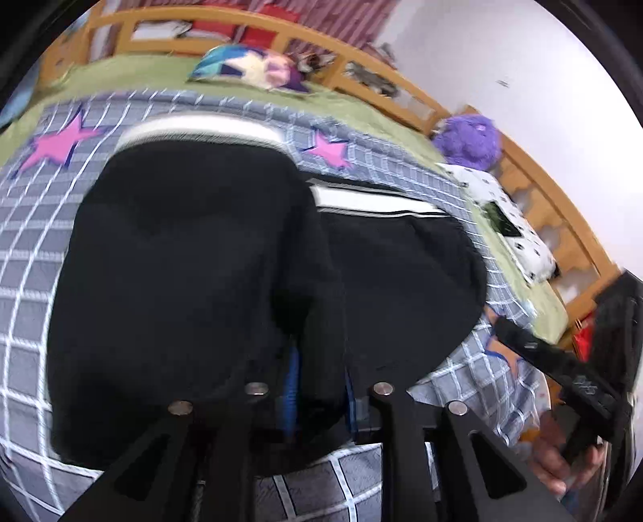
estimated 3D distance, the spot at pixel (128, 227) to the spot at pixel (121, 239): 1.1 centimeters
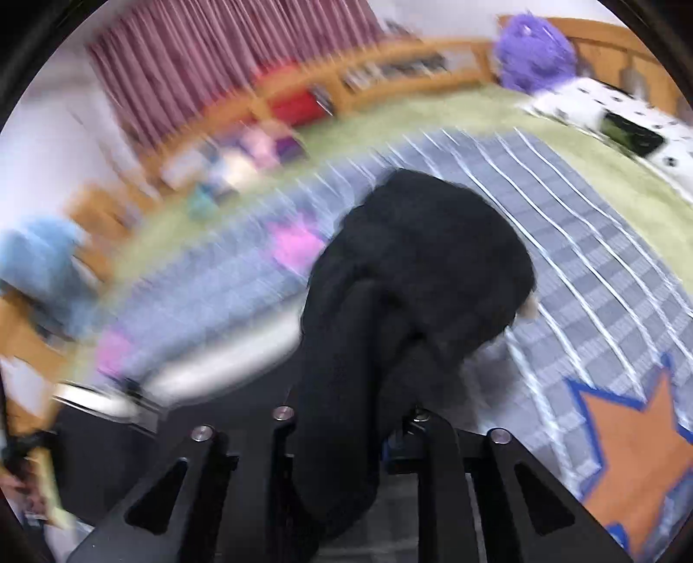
estimated 3D distance, the spot at pixel (254, 376) to the spot at pixel (278, 121): 92.9 centimeters
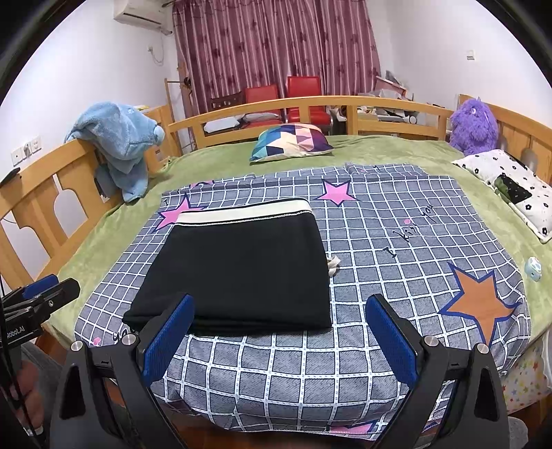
estimated 3D distance, the spot at pixel (179, 107) to the spot at pixel (392, 360): 298.4 centimeters
